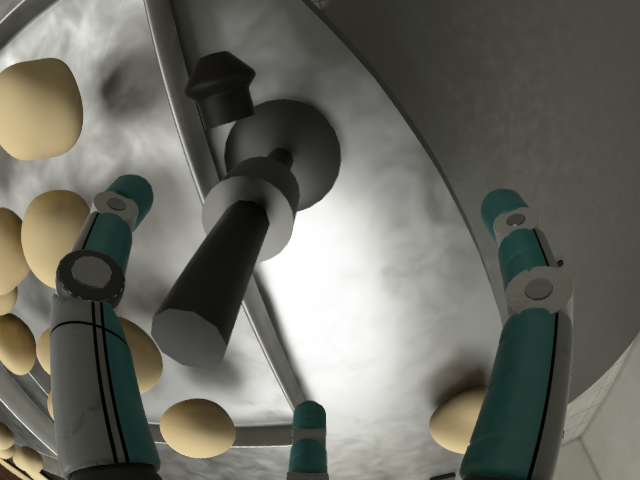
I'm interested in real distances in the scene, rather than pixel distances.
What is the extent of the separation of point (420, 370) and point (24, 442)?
1.362m

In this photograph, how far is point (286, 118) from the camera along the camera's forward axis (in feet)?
0.811

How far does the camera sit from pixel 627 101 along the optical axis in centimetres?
92.0

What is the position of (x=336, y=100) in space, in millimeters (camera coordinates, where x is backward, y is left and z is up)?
(-254, -14, 114)

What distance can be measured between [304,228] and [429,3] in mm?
1017

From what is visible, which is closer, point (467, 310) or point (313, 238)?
point (313, 238)

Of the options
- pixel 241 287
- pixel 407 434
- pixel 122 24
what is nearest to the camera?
pixel 241 287

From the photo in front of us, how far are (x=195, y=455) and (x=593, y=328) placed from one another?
7.242ft

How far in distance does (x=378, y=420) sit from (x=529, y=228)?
457mm

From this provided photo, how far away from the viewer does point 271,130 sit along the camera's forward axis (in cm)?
25.1

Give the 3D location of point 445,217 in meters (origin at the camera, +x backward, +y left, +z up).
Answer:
(-0.299, -0.120, 0.021)

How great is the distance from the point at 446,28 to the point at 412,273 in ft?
3.238

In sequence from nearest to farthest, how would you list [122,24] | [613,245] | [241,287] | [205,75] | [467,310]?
[241,287] < [205,75] < [122,24] < [467,310] < [613,245]

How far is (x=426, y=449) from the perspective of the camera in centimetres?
50.0

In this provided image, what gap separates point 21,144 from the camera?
0.164 meters

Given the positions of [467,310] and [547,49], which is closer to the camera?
[467,310]

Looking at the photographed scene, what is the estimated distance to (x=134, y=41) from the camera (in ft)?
0.725

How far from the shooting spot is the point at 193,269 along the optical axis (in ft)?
0.298

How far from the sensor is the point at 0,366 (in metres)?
0.454

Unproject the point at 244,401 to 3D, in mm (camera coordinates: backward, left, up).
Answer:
(-421, 107, -229)

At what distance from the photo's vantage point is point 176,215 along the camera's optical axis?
11.64 inches

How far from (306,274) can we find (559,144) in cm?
127.9

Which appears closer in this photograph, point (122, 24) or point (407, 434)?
point (122, 24)
